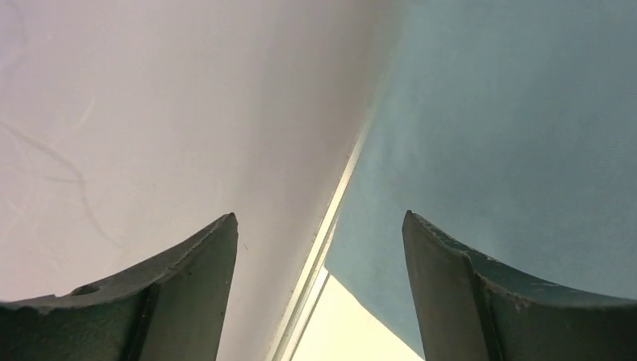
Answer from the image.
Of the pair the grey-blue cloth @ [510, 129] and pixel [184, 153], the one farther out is pixel [184, 153].
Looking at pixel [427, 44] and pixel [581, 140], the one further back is pixel [427, 44].
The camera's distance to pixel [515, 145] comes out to 7.9 inches.
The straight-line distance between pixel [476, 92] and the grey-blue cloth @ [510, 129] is 1.3 inches.
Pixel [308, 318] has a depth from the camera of 12.6 inches.
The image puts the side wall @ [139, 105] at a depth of 8.1 inches.
